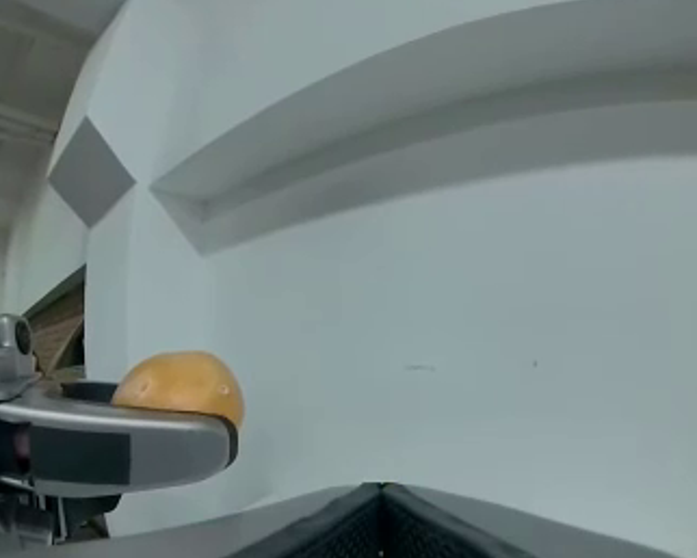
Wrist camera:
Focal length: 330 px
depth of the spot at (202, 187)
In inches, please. Somewhere near 31.2 in.
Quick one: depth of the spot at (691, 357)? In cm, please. The depth is 27.5 cm.
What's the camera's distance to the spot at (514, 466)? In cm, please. 38.1 cm from the camera.
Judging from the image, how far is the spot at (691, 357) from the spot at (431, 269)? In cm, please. Straight line: 39.0 cm.
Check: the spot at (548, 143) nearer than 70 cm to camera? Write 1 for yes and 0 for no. 1
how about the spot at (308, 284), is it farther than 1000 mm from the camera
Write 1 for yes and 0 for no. 0
